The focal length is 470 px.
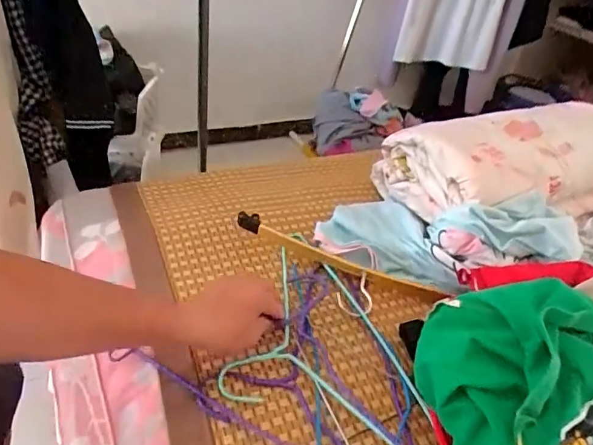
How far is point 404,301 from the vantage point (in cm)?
68.8

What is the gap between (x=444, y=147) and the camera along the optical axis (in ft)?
2.134

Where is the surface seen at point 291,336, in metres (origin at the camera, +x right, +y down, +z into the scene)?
(-0.006, 0.143, 0.591)

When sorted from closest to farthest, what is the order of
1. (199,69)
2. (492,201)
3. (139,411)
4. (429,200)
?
(139,411), (492,201), (429,200), (199,69)

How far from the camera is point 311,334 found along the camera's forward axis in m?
0.599

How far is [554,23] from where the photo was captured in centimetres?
176.2

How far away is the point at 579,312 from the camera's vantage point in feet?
1.498

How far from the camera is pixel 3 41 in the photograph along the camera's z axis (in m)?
0.711

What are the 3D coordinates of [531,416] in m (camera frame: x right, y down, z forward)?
(0.205, 0.169, 0.411)

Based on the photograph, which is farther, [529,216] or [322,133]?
[322,133]

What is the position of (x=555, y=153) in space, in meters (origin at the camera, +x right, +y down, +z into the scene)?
(0.415, -0.111, 0.757)

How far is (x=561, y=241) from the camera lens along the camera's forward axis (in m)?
0.633

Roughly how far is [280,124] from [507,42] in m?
0.899

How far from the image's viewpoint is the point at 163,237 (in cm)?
71.0

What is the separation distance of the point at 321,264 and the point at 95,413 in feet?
1.139

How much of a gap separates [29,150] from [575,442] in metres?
0.823

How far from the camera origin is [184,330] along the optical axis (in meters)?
0.466

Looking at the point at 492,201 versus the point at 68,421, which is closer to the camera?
the point at 68,421

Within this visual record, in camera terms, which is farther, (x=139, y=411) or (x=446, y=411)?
(x=139, y=411)

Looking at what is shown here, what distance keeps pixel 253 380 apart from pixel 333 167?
20.99 inches

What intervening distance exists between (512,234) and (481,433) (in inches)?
11.55

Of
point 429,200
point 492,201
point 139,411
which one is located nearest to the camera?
point 139,411

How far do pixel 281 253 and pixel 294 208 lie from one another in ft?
0.371
